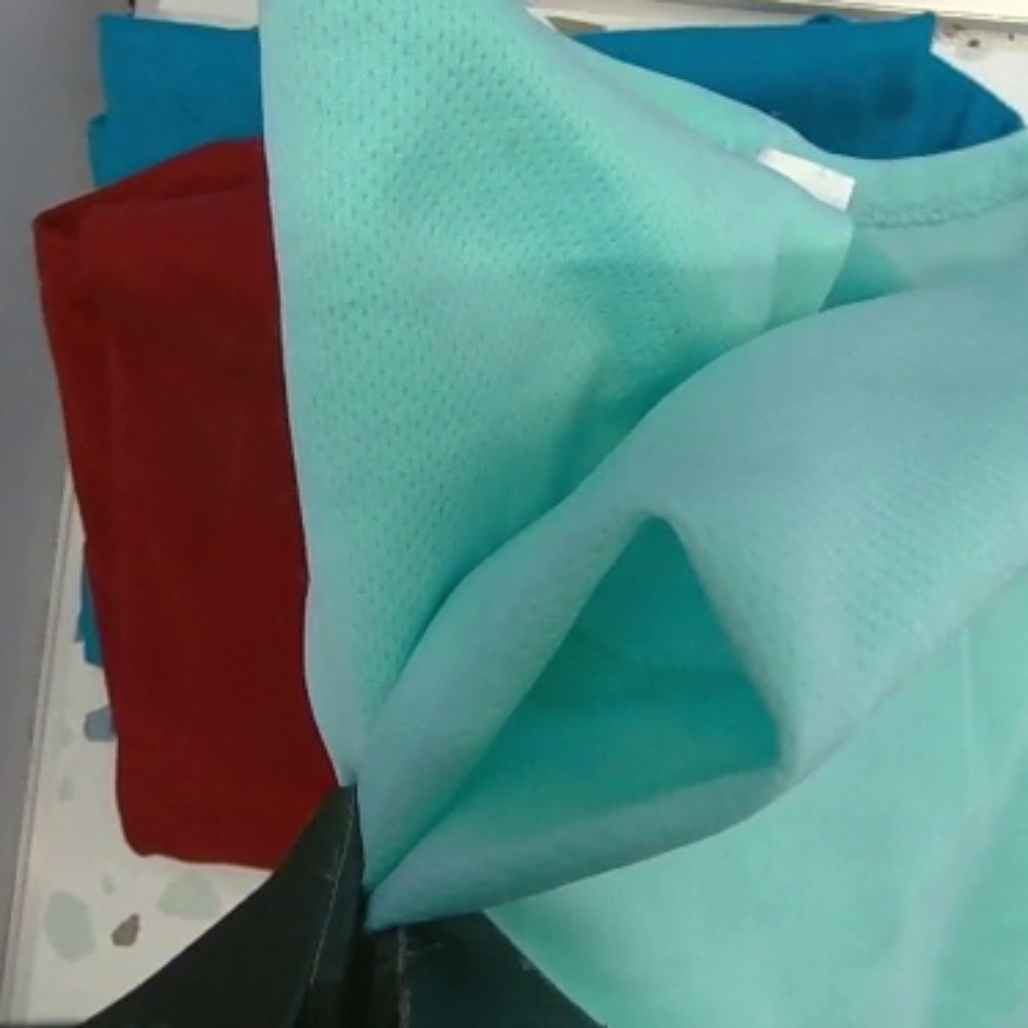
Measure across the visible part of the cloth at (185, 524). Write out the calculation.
True size ~ 19.6 cm
Edge pixels: (146, 175), (224, 860)
Size in the image = sqrt((224 - 146)**2 + (860 - 175)**2) = 689 px
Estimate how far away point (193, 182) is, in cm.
28.3
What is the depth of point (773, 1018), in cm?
21.4
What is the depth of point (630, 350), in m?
0.166
